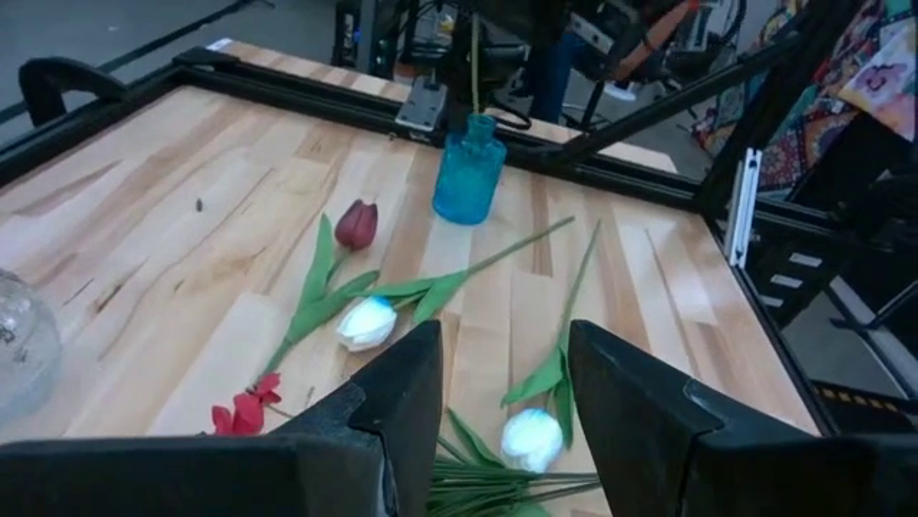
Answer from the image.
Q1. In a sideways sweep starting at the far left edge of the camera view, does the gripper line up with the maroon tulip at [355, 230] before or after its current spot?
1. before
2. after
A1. 1.

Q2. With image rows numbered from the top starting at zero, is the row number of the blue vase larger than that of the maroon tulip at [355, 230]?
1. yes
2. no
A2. 2.

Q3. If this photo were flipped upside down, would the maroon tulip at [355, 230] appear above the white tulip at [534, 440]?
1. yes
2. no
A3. 2.

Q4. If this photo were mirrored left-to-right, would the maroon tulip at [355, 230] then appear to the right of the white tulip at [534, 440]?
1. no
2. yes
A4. 2.

